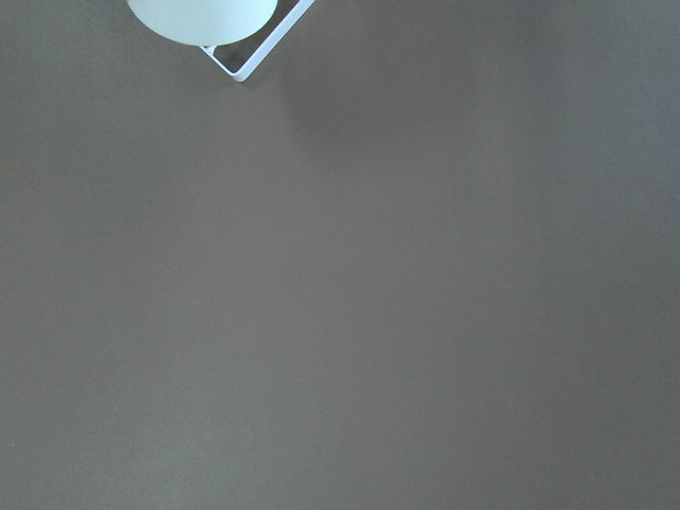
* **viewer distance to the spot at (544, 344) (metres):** 0.325
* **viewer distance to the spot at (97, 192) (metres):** 0.345
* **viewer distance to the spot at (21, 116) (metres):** 0.347
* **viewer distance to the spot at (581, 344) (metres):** 0.323
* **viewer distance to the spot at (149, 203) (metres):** 0.342
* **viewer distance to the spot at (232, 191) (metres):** 0.337
